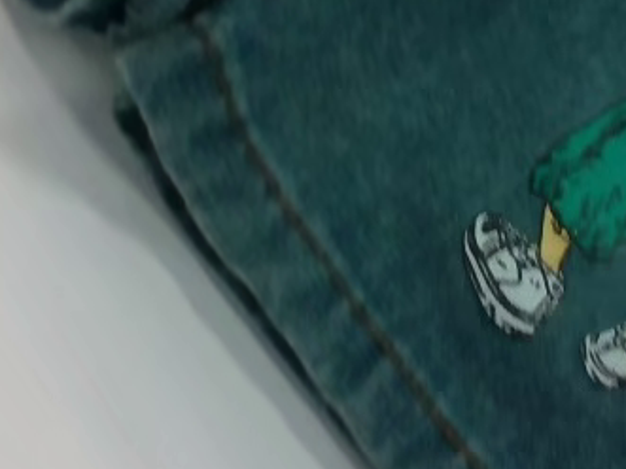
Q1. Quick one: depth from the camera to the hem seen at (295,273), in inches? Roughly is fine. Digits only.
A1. 9

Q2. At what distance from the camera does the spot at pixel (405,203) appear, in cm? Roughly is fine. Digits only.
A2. 23

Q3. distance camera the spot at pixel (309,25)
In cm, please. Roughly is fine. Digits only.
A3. 22

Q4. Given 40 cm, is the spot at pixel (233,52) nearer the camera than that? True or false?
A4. true

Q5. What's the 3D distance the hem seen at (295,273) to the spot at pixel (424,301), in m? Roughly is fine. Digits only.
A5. 0.03

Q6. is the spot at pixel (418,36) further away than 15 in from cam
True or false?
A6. false

